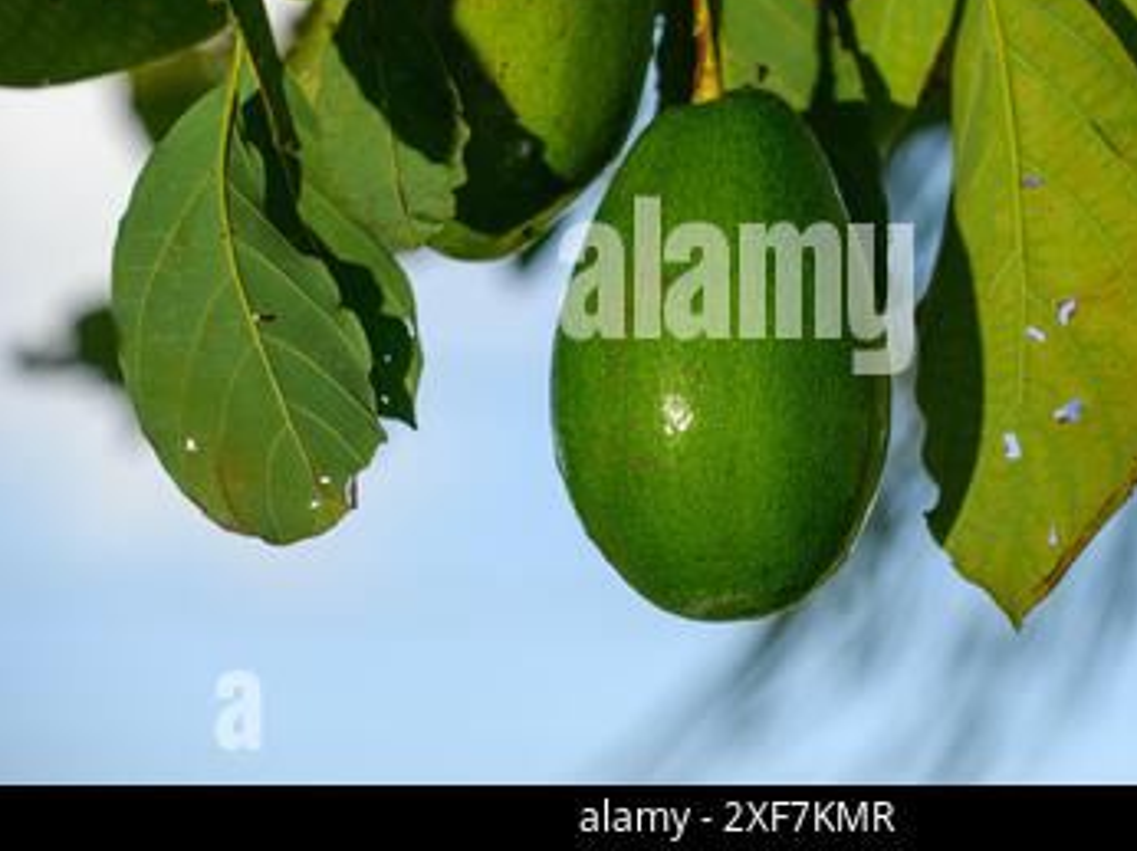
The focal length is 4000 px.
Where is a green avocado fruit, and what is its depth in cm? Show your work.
Position in the image: (711, 402)
Opposite edges: (704, 106), (724, 619)
Apparent size = √((724 - 704)² + (619 - 106)²) = 513 px
Physical size ≈ 12.0 cm
Distance from the camera = focal length × physical size / apparent size = 4000 × 12.0 / 513 = 93.6 cm
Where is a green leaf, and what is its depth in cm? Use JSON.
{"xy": [1053, 284], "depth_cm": 96.8}
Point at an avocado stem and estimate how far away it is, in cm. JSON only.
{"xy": [701, 1], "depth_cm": 97.1}
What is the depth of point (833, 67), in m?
1.013
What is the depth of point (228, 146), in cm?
93.8
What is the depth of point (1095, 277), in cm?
97.0
